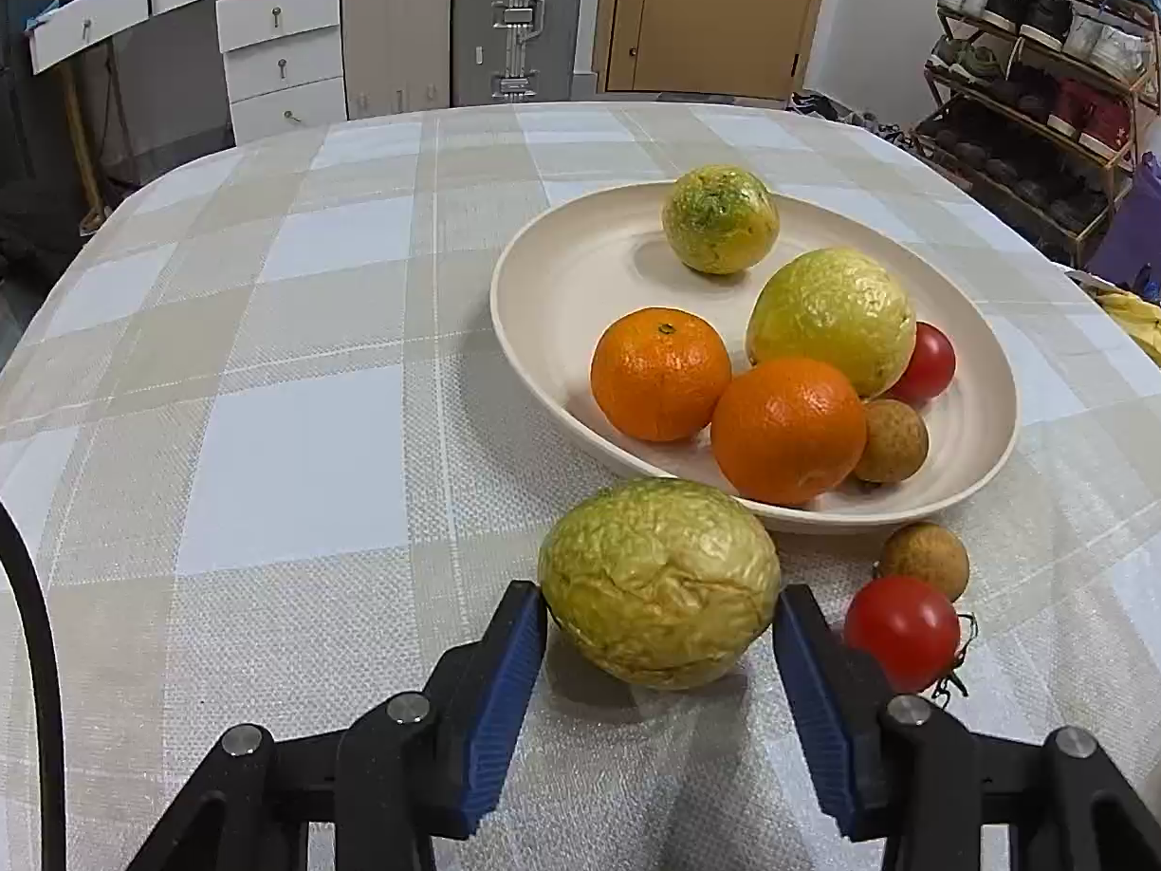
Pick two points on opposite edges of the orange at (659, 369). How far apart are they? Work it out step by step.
True size ≈ 4.8 cm
Opposite edges: (627, 435), (688, 313)
Size in pixels = √((688 − 627)² + (435 − 313)²) = 136 px
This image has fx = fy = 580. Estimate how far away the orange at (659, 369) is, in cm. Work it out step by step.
Depth = focal length × true size / size in pixels = 580 × 4.8 / 136 = 20.5 cm
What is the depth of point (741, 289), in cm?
28.6
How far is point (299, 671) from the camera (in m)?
0.137
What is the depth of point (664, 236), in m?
0.311
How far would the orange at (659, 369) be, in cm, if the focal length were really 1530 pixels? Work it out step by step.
Depth = focal length × true size / size in pixels = 1530 × 4.8 / 136 = 54.0 cm
